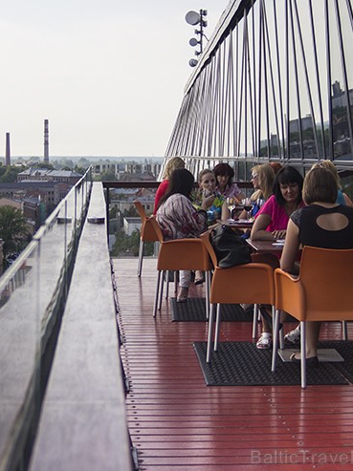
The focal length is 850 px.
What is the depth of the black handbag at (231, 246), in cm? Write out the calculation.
Endpoints: (225, 225), (225, 268)
Actual size ≈ 28.8 cm
Apparent size = 268 - 225 = 43 px
Depth = focal length · actual size / apparent size = 850 · 28.8 / 43 = 569.3 cm
